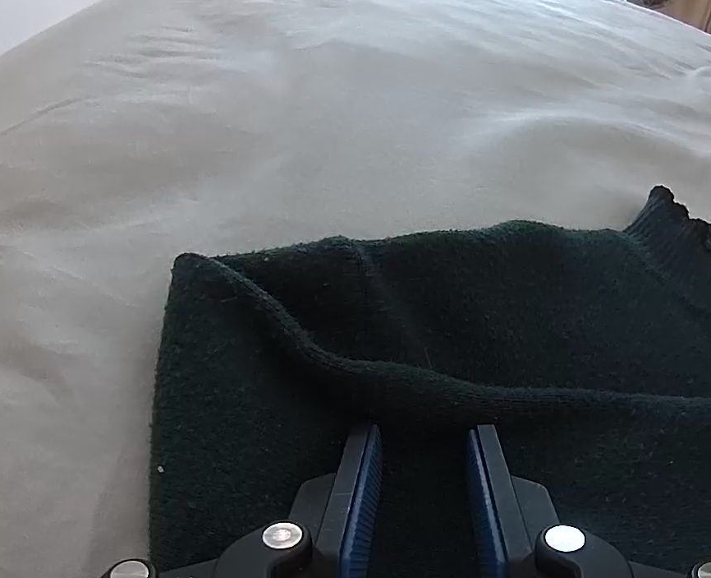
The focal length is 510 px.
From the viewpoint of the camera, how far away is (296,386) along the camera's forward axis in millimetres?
128

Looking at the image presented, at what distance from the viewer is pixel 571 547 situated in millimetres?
68

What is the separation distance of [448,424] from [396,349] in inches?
1.08

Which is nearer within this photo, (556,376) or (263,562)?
(263,562)

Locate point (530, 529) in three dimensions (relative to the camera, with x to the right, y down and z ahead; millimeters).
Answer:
(30, 42, 78)

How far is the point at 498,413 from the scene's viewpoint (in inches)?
4.91

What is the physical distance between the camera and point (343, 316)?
0.471ft

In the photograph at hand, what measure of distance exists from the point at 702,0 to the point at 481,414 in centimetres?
228.4

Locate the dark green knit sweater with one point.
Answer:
(682, 406)

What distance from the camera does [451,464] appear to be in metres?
0.121

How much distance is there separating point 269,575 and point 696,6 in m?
2.341

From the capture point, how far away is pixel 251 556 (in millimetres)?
71

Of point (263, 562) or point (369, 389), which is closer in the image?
point (263, 562)

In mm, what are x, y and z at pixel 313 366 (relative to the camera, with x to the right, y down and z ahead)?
(-11, 19, 127)

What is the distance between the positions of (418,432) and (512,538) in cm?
5.0

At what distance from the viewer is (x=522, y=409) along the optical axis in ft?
0.413

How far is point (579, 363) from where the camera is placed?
0.146 meters
